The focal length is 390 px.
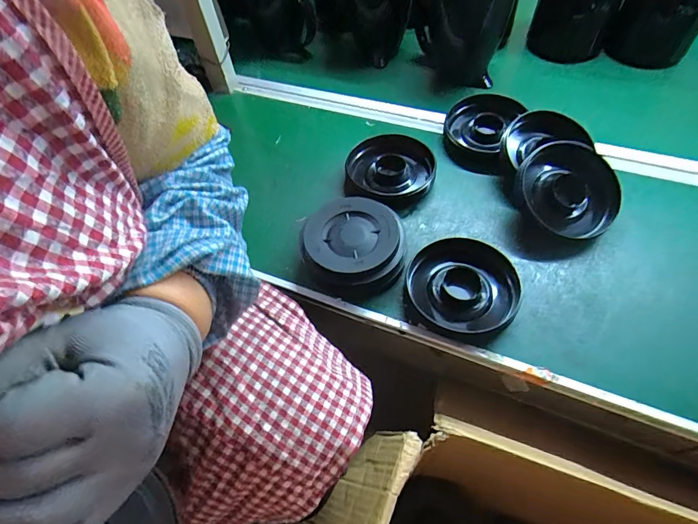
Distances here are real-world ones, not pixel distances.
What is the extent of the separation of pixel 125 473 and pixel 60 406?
43mm

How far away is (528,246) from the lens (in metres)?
0.483

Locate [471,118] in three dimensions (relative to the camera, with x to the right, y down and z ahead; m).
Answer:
(0.189, -0.220, 0.605)

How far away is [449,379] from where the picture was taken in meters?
0.557

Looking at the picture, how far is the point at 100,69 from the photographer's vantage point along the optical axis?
0.558 ft

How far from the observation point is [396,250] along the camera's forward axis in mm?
436

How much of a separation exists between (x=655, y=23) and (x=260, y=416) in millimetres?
869

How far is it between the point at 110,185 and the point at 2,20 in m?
0.087

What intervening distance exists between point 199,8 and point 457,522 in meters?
0.867

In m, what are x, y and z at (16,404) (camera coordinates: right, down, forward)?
(-0.127, 0.054, 0.150)

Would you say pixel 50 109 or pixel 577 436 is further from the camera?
pixel 577 436

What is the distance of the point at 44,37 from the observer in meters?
0.148

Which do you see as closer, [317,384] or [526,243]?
[317,384]

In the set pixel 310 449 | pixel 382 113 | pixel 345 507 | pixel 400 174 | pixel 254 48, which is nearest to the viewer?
pixel 310 449

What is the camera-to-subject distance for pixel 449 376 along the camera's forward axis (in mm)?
551

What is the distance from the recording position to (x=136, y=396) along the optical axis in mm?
167

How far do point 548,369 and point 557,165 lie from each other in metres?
0.255

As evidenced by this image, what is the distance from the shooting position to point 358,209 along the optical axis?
1.565 feet

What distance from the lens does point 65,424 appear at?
155 mm

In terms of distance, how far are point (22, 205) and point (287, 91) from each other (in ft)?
1.963

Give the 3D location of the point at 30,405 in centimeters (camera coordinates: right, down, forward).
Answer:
(-12.2, 5.5, 15.1)

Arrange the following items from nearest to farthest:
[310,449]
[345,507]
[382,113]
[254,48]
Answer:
[310,449]
[345,507]
[382,113]
[254,48]

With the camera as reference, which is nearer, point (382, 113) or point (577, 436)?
point (577, 436)
